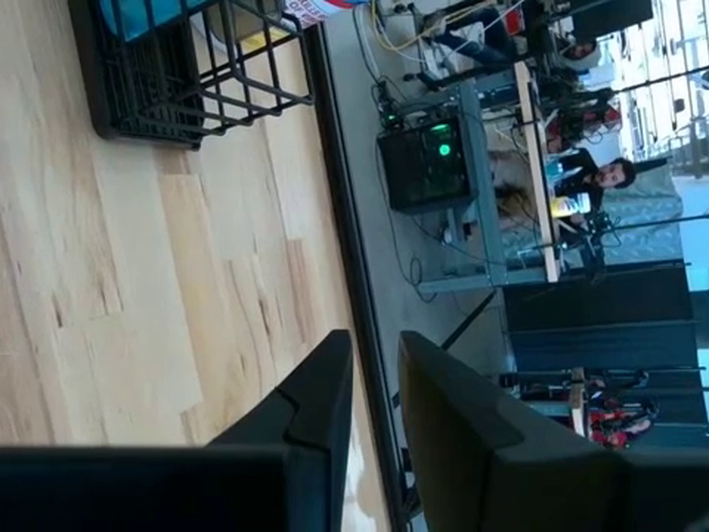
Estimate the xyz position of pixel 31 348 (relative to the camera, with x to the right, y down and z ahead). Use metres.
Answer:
(-0.152, 0.039, 0.216)

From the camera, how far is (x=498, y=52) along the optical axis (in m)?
3.316

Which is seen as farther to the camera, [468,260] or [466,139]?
[468,260]

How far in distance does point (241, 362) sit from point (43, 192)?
0.570ft

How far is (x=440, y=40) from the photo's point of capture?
348.3 cm

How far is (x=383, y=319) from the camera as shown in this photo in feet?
8.990

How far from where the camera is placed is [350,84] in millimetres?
2761

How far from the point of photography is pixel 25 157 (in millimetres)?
224

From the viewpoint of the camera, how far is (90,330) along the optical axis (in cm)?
24.4

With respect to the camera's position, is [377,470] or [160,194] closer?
[160,194]

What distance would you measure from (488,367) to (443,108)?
253.8 centimetres

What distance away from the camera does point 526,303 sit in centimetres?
502.5

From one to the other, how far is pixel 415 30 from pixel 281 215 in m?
3.578

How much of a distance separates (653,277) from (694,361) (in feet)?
2.693

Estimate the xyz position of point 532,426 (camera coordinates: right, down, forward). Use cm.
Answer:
(2.4, 2.1, 6.5)

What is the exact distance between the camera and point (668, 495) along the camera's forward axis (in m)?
0.037

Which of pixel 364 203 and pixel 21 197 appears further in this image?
pixel 364 203
